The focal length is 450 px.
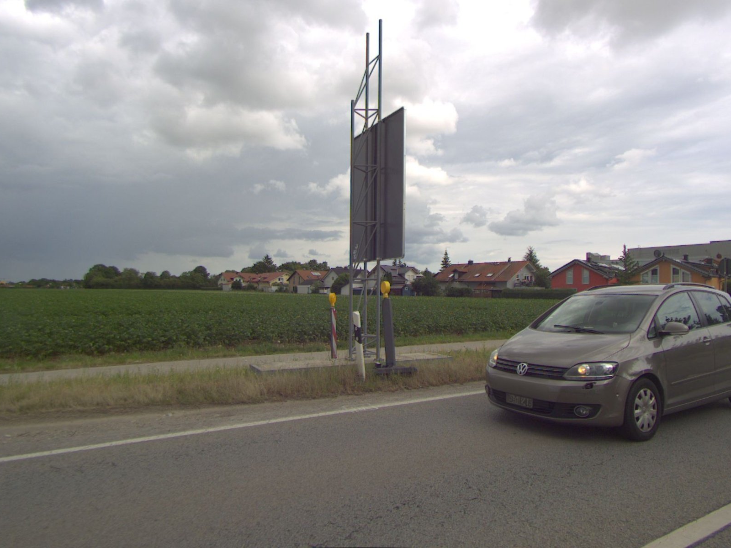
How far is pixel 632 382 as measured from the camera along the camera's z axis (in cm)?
467

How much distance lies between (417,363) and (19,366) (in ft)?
27.2

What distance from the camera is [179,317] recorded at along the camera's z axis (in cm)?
1379

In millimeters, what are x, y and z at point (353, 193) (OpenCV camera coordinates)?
(-240, -1547, 8996)

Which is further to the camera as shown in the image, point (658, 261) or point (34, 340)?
point (658, 261)

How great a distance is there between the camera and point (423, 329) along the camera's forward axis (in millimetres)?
16587

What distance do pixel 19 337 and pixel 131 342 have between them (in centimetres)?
237

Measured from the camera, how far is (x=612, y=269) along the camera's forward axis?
58.3m

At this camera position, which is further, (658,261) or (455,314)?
(658,261)

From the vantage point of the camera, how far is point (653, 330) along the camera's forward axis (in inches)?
198

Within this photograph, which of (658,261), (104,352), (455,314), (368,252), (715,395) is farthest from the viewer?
(658,261)

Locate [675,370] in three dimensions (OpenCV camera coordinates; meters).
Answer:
(3.42, 1.02, 4.98)

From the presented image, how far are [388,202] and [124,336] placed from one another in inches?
324

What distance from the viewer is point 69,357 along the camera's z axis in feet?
33.3

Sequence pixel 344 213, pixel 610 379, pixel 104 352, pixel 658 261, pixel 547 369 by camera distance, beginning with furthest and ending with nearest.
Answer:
pixel 658 261
pixel 104 352
pixel 344 213
pixel 547 369
pixel 610 379

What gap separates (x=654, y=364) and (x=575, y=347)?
0.76 m

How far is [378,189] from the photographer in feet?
26.9

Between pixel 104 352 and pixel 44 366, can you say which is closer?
pixel 44 366

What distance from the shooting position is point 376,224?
320 inches

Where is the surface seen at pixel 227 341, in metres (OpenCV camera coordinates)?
(-3.93, 1.85, 12.75)

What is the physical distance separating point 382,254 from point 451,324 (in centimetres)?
985

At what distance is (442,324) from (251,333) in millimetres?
7055

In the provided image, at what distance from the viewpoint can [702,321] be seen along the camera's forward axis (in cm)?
544
